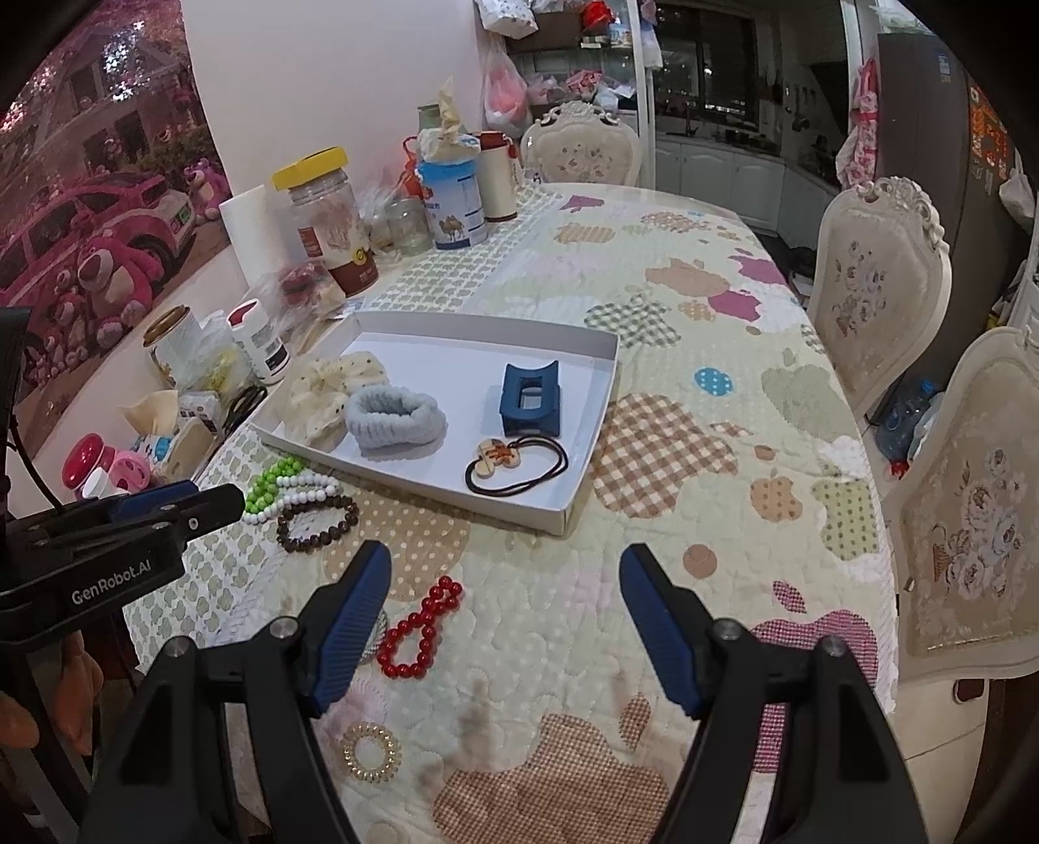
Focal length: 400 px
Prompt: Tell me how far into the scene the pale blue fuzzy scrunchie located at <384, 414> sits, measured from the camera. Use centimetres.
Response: Approx. 31.7 centimetres

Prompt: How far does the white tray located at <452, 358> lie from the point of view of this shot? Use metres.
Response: Approx. 0.422 metres

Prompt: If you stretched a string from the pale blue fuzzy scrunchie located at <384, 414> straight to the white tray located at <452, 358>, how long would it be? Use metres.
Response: Approx. 0.133 metres

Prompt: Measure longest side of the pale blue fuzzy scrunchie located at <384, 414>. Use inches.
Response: Approx. 3.2 inches

